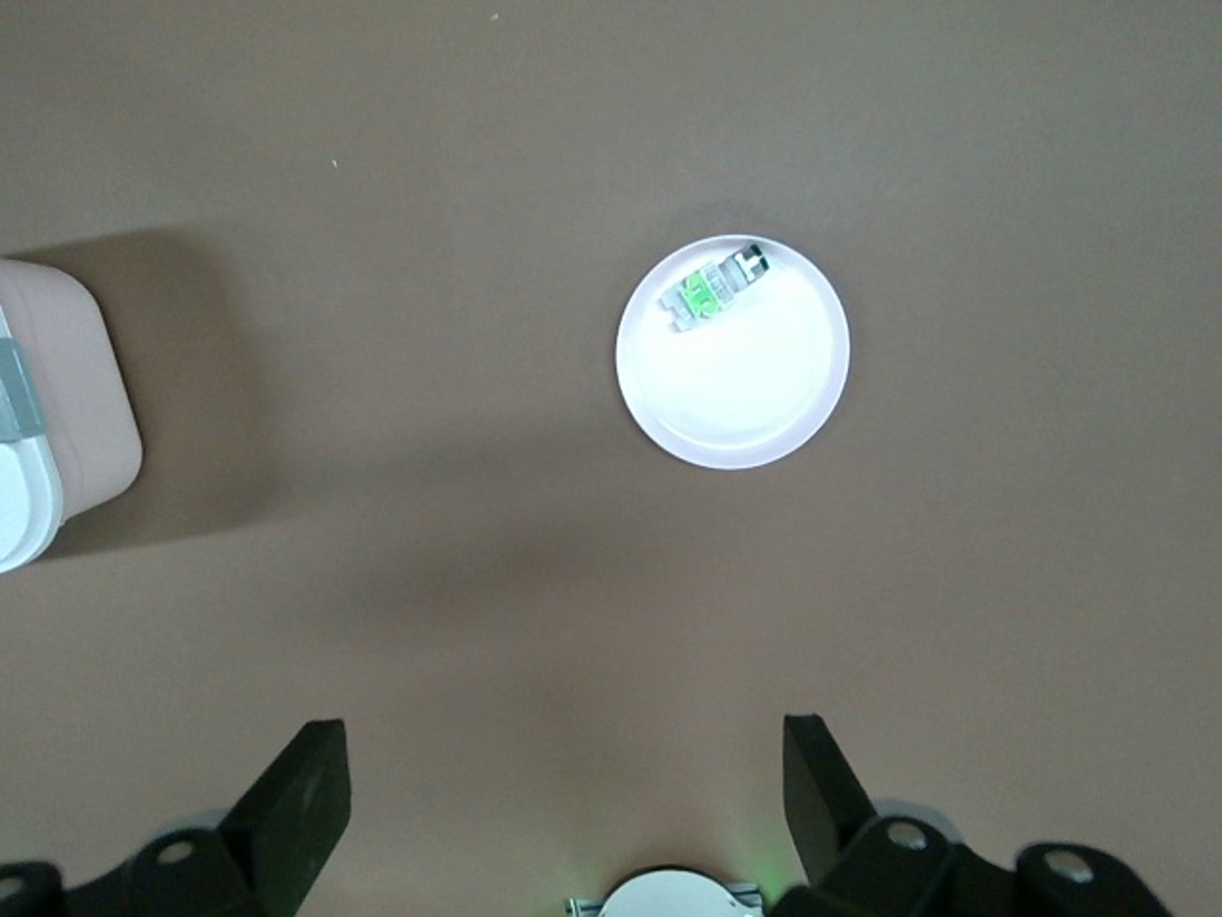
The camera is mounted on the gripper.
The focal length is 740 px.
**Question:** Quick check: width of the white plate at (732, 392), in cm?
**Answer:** 18.3

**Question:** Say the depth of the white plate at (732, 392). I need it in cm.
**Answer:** 60.4

